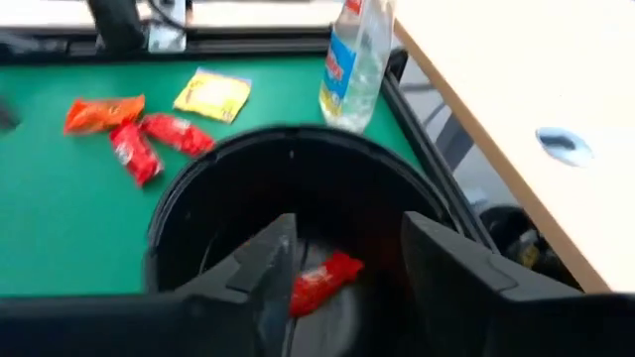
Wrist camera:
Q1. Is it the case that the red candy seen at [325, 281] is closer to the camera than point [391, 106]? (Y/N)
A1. Y

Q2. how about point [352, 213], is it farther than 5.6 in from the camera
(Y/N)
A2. Y

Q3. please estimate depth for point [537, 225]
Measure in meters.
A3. about 0.361 m

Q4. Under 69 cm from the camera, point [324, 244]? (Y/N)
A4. Y

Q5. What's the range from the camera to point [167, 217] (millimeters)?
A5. about 175 mm

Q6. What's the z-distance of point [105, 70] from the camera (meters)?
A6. about 0.439 m

